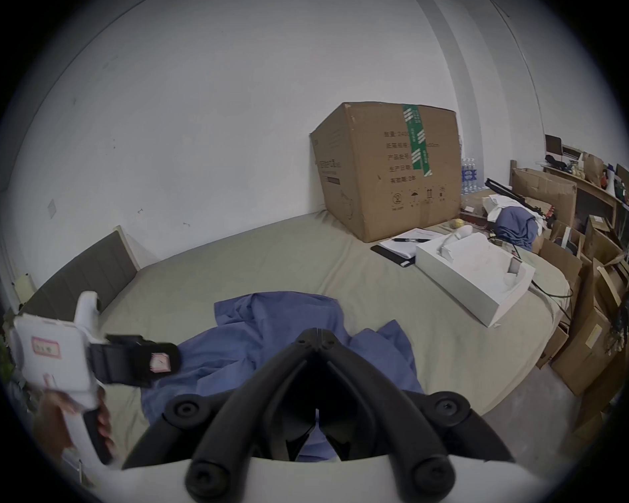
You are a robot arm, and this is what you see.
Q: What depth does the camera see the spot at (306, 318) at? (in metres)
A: about 0.360 metres
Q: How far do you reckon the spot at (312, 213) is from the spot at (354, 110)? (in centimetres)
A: about 74.7 centimetres
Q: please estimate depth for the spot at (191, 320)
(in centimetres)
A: about 45.5 centimetres
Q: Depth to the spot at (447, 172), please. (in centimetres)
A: about 62.0 centimetres
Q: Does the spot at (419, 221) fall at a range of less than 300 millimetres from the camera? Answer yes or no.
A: no
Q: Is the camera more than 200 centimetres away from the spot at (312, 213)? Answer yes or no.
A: no
